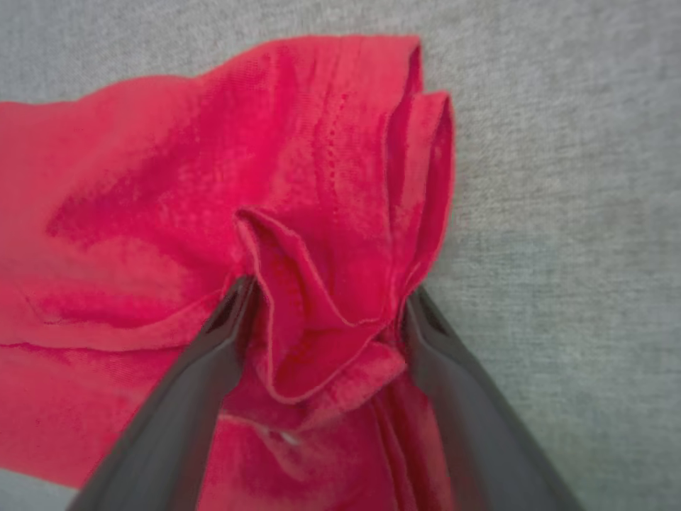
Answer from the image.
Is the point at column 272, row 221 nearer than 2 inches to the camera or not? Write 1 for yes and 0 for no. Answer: 0
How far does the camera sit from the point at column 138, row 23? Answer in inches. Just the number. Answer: 4.3
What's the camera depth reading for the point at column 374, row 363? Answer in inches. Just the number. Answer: 3.6
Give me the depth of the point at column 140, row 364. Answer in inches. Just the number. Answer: 4.8
